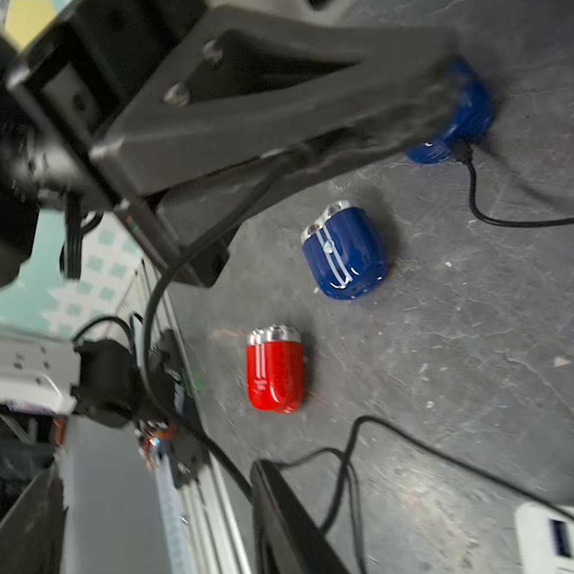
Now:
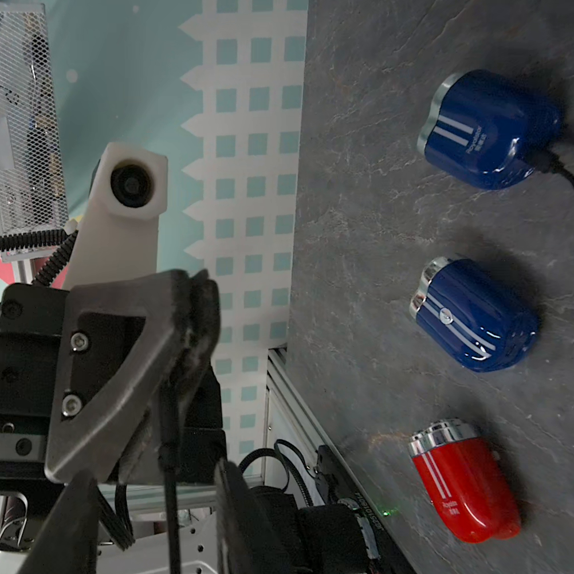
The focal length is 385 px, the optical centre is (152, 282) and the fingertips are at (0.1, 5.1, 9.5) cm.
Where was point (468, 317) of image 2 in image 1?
[344, 252]
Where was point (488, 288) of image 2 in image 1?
[368, 236]
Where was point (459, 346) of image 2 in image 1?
[326, 272]
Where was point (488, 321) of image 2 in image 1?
[356, 260]
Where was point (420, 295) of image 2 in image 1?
[318, 224]
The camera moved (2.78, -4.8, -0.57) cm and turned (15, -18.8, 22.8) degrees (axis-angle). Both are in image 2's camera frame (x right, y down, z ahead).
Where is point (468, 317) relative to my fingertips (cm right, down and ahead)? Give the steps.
Same point in image 1: (344, 252)
Lens distortion: small
Corrected for the turn = (344, 252) rotated by (-15, 18.8, -22.8) degrees = (518, 237)
Disparity in y = 237 - 317 = -80 px
Pixels from centre = 237 - 282 = -45 px
Depth = (focal length · move down - pixels from centre · move ahead) / disparity = (385 · (-4.8) - (-45) · (-0.57)) / (-80) = (-1848 - 25.65) / (-80) = -1873.65 / (-80) = 23.4 cm
Right of the camera = (x - centre x) · depth / focal length = (468 - 152) · 23.4 / 385 = 19.2 cm
Down from the camera = (y - centre y) · depth / focal length = (317 - 282) · 23.4 / 385 = 2.1 cm
From the fingertips = (right, down, depth) - fingertips = (19.2, 2.1, 23.4) - (0.1, 5.1, 9.5) = (19.1, -3.0, 13.9) cm
Between the fingers? no
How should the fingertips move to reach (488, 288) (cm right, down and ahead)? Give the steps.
Same point in image 1: (368, 236)
Lens distortion: small
Corrected for the turn = (368, 236) rotated by (-15, 18.8, -22.8) degrees = (539, 207)
Disparity in y = 207 - 288 = -81 px
Pixels from centre = 207 - 282 = -75 px
Depth = (focal length · move down - pixels from centre · move ahead) / disparity = (385 · (-4.8) - (-75) · (-0.57)) / (-81) = (-1848 - 42.75) / (-81) = -1890.75 / (-81) = 23.3 cm
Right of the camera = (x - centre x) · depth / focal length = (488 - 152) · 23.3 / 385 = 20.3 cm
Down from the camera = (y - centre y) · depth / focal length = (288 - 282) · 23.3 / 385 = 0.4 cm
From the fingertips = (right, down, depth) - fingertips = (20.3, 0.4, 23.3) - (0.1, 5.1, 9.5) = (20.2, -4.7, 13.8) cm
Between the fingers? no
